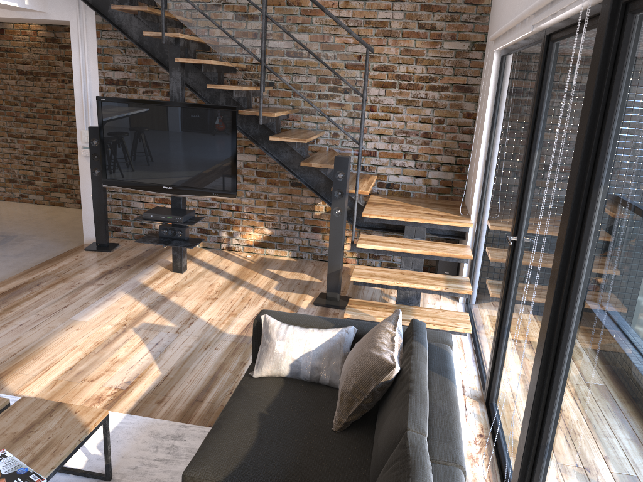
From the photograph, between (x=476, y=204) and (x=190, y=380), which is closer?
(x=190, y=380)

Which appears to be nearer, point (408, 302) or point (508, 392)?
point (508, 392)

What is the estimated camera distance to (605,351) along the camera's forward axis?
62.4 inches

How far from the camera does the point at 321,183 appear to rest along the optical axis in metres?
4.95

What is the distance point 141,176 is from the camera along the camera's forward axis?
471 cm

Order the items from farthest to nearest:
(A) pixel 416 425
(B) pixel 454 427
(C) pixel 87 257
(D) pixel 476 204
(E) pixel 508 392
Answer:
(C) pixel 87 257 → (D) pixel 476 204 → (E) pixel 508 392 → (B) pixel 454 427 → (A) pixel 416 425

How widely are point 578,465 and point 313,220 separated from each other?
404 cm

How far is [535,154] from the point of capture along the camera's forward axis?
2.79 metres

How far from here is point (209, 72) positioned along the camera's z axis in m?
4.77

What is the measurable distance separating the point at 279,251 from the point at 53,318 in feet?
7.60

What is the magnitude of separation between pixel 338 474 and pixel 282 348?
0.72 meters

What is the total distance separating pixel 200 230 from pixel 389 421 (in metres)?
4.12

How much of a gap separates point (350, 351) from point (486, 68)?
10.2 ft

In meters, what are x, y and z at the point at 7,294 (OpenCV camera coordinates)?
(-2.46, 0.35, 4.35)

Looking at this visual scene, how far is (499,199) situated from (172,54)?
2823mm

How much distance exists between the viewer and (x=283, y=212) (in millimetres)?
5569

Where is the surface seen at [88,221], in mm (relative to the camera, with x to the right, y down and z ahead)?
(-2504, -298, 5978)

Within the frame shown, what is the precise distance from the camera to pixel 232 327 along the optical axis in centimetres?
403

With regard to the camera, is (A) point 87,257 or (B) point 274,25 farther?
(A) point 87,257

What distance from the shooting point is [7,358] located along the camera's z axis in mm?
3412

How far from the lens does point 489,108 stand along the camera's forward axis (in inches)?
170

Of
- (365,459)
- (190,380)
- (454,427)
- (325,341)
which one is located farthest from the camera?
(190,380)

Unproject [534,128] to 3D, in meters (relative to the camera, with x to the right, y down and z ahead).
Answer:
(1.07, -0.61, 2.80)
